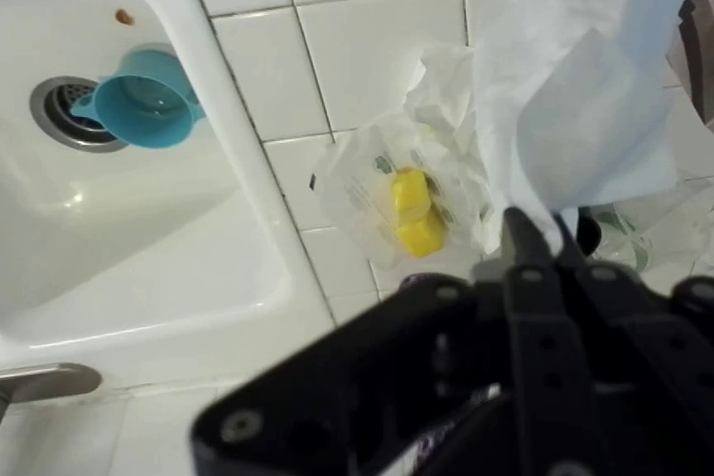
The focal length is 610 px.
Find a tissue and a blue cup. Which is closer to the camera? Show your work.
Tissue: pixel (588, 107), depth ≈ 16.5 cm
Blue cup: pixel (145, 100), depth ≈ 66.3 cm
Depths: 16.5 < 66.3
Closer: tissue
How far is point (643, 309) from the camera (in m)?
0.114
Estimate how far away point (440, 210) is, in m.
0.545
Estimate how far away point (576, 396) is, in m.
0.085
